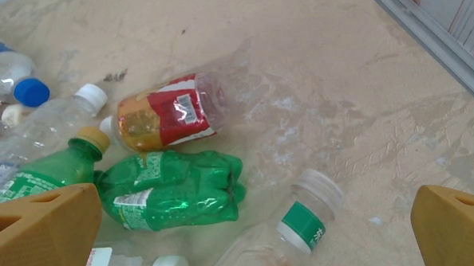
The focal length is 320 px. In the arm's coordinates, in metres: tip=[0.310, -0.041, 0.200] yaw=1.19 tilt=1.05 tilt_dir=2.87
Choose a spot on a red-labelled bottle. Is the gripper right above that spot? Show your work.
Red-labelled bottle: at (171, 108)
Going straight down, the gripper lands at: (297, 249)
Offset right in the picture ≈ -0.099 m
Offset up in the picture ≈ 0.108 m
Picture right, in the arm's axes = (cos(yaw), sin(yaw)) = (cos(1.19), sin(1.19)) = (0.372, 0.928)
Picture up, in the arm's axes = (-sin(yaw), cos(yaw)) = (-0.928, 0.372)
Move = offset right · picture right + offset up · picture up = -0.099 · (0.372, 0.928) + 0.108 · (-0.928, 0.372) = (-0.137, -0.052) m
Target = tip + move = (0.310, -0.041) + (-0.137, -0.052) = (0.173, -0.093) m
Distance to move = √((-0.137)² + (-0.052)²) = 0.147 m
Lined up (within 0.02 m)? 0.147 ≥ 0.02, so no
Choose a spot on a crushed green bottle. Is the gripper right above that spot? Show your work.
Crushed green bottle: at (171, 188)
Going straight down, the gripper lands at: (297, 249)
Offset right in the picture ≈ -0.098 m
Offset up in the picture ≈ 0.045 m
Picture right, in the arm's axes = (cos(yaw), sin(yaw)) = (cos(1.19), sin(1.19)) = (0.372, 0.928)
Picture up, in the arm's axes = (-sin(yaw), cos(yaw)) = (-0.928, 0.372)
Move = offset right · picture right + offset up · picture up = -0.098 · (0.372, 0.928) + 0.045 · (-0.928, 0.372) = (-0.078, -0.074) m
Target = tip + move = (0.310, -0.041) + (-0.078, -0.074) = (0.232, -0.115) m
Distance to move = √((-0.078)² + (-0.074)²) = 0.108 m
Lined up (within 0.02 m)? 0.108 ≥ 0.02, so no
